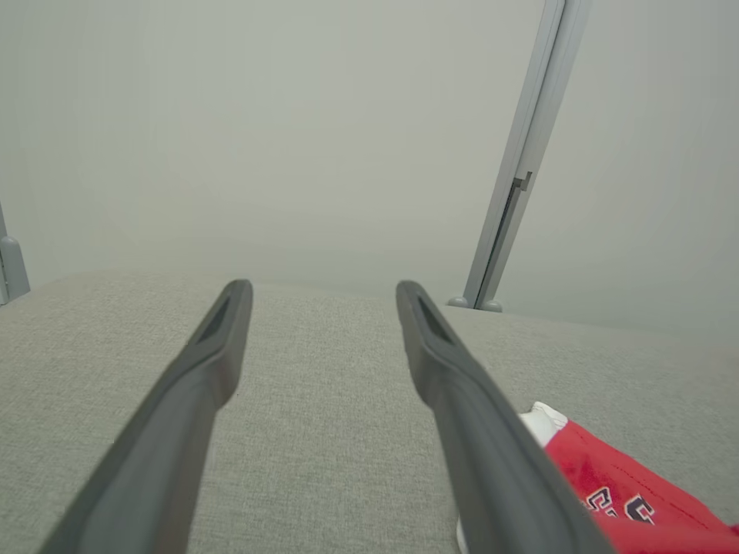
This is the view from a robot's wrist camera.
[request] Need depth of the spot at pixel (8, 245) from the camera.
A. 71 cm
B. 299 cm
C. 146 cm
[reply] A
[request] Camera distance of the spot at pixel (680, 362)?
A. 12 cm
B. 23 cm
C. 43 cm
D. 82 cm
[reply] C
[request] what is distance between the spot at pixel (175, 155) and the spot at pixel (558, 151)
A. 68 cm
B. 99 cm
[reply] A
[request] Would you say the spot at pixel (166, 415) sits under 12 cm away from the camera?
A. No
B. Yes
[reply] B
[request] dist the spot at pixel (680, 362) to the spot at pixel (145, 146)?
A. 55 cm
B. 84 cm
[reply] B
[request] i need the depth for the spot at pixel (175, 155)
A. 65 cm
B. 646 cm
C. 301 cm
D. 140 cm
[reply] A
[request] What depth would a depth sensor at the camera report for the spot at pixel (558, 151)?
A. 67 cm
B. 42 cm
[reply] A
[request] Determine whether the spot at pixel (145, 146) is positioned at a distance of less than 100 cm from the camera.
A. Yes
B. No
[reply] A
